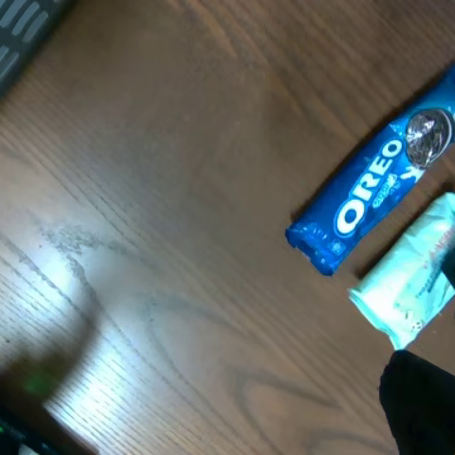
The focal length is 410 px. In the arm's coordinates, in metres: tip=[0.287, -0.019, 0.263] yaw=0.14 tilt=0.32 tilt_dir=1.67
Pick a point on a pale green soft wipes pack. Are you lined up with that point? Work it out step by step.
Pale green soft wipes pack: pixel (403, 292)
Where the gripper would land: (178, 223)
Gap right in the image ~ 0.192 m
Gap up in the image ~ -0.053 m
Image right, in the arm's axes = (cos(yaw), sin(yaw)) = (cos(0.14), sin(0.14)) = (0.990, 0.140)
Image up, in the arm's axes = (-sin(yaw), cos(yaw)) = (-0.140, 0.990)
Move = gap right * image right + gap up * image up = 0.192 * (0.990, 0.140) + (-0.053) * (-0.140, 0.990) = (0.198, -0.026) m
Goal = tip + move = (0.287, -0.019) + (0.198, -0.026) = (0.485, -0.045) m
Distance to move = sqrt(0.198**2 + (-0.026)**2) = 0.200 m
Lined up (within 0.02 m)? 0.200 >= 0.02, so no
